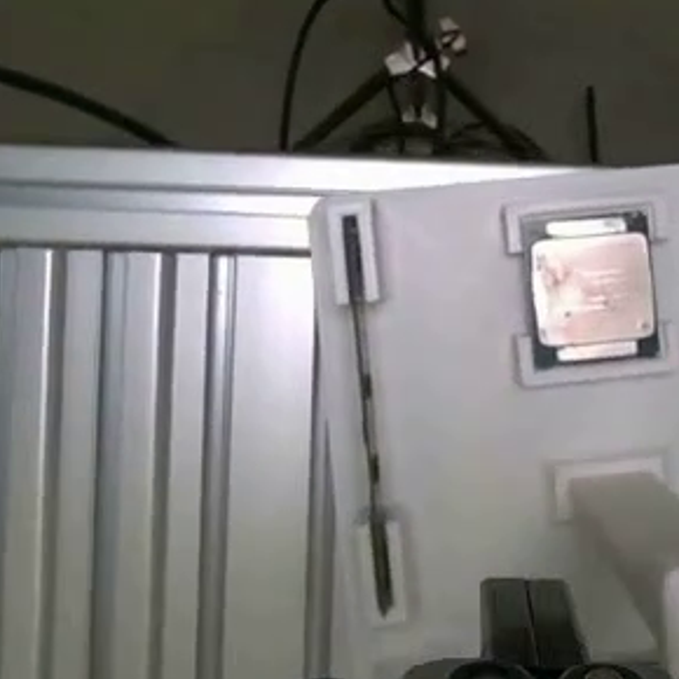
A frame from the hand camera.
What depth does the camera see the processor chip @ 588,263 at?
1: 18.5 centimetres 2: 32.5 centimetres 3: 100.2 centimetres 4: 57.1 centimetres
2

Would you mind estimating how wide the processor chip @ 588,263 is?
1: 1.9 centimetres 2: 4.3 centimetres 3: 2.9 centimetres 4: 6.4 centimetres
2

